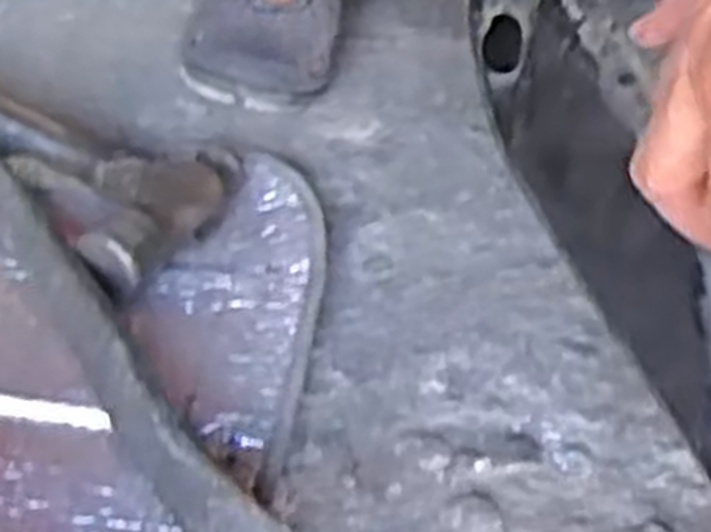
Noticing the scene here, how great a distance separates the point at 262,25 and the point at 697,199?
496mm

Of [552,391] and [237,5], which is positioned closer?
[552,391]

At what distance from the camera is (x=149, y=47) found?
2.886 ft

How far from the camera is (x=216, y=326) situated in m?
0.618

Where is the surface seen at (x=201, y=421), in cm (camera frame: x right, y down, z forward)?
(-7.0, 7.0, 56.0)

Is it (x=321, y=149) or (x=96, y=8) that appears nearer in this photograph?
(x=321, y=149)

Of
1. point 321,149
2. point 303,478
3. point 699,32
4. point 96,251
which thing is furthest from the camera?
point 321,149

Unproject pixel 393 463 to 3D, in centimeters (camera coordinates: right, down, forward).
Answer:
(1.7, 8.9, 56.1)

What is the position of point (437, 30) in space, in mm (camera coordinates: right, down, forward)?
(60, -172, 904)

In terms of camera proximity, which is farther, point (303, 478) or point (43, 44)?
point (43, 44)

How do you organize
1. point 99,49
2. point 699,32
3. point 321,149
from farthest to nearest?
point 99,49 → point 321,149 → point 699,32

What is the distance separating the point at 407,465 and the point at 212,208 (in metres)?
0.189

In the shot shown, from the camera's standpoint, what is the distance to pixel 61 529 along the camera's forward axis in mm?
510

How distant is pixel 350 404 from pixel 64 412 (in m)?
0.133

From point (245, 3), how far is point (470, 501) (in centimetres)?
43.3

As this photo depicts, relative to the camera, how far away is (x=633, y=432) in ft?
1.933

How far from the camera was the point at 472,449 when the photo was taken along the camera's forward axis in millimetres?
567

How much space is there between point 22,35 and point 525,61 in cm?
42.6

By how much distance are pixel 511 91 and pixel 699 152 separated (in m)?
0.285

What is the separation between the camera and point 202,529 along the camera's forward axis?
1.626ft

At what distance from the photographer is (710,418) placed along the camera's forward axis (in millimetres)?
448

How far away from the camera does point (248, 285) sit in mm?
644

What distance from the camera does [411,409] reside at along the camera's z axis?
0.588 meters
